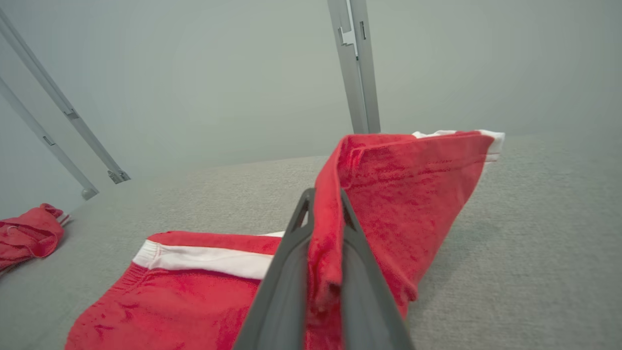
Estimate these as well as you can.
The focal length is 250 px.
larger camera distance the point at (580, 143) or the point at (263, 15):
the point at (263, 15)
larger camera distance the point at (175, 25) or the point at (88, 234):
the point at (175, 25)
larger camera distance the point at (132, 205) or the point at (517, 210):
the point at (132, 205)
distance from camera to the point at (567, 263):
154 millimetres
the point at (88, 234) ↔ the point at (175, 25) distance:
516 millimetres
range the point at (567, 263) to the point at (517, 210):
53 millimetres
